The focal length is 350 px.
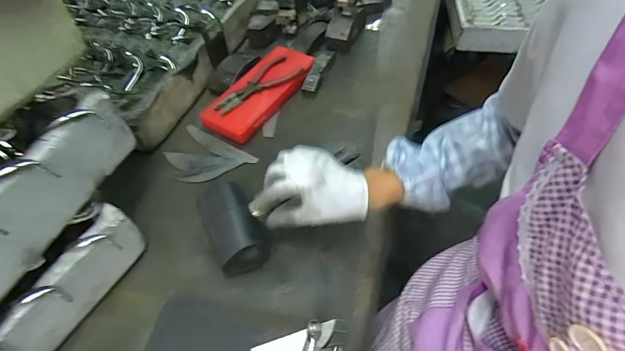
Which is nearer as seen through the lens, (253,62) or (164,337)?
(164,337)

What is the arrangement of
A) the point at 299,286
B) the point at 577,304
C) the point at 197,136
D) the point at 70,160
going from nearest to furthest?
1. the point at 577,304
2. the point at 70,160
3. the point at 299,286
4. the point at 197,136

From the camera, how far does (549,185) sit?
235 millimetres

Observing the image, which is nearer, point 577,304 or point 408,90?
point 577,304

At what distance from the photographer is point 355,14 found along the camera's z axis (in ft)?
2.60

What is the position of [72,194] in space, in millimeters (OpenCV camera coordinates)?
(-256, 20, 371)

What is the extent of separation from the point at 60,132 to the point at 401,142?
0.37 metres

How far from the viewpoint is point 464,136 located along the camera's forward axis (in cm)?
43.6

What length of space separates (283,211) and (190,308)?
181 millimetres

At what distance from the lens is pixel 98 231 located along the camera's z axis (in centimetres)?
41.3

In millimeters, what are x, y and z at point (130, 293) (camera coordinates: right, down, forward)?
(-240, 156, 460)

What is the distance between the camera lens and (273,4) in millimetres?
846

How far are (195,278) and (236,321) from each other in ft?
0.29

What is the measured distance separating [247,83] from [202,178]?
8.29 inches

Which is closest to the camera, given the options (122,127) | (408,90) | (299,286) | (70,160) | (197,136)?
(70,160)

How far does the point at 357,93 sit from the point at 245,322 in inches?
18.31

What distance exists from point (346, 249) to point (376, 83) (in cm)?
37.2

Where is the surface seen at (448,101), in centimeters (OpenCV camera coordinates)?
(63.9, -35.1, 164.1)

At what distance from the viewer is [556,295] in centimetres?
22.2

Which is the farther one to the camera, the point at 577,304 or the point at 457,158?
the point at 457,158

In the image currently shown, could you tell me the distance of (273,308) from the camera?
0.44m

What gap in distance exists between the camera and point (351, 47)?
798 mm

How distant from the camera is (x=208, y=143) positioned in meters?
0.63
